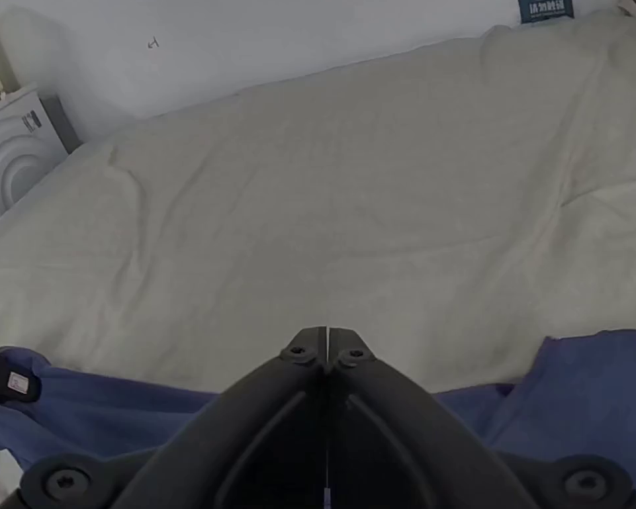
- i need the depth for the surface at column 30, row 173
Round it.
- 1.18 m
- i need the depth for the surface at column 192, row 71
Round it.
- 1.15 m
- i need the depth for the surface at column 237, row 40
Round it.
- 1.04 m
